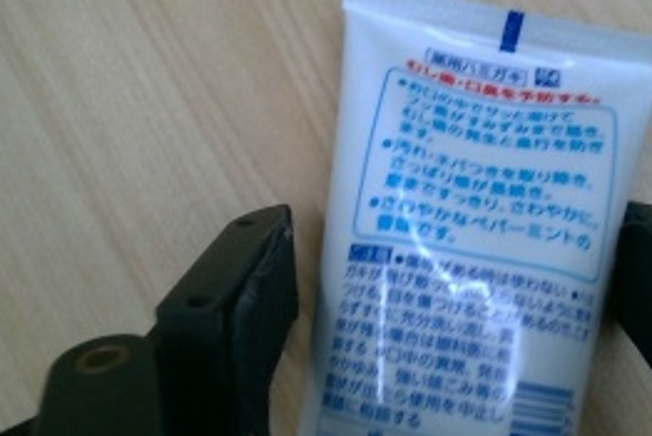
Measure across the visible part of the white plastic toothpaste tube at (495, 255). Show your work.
True size ≈ 4.4 cm
Opposite edges: (327, 238), (612, 267)
Apparent size = √((612 - 327)² + (267 - 238)²) = 286 px
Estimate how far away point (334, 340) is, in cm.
8.4
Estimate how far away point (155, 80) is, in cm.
11.0
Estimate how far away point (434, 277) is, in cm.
8.1
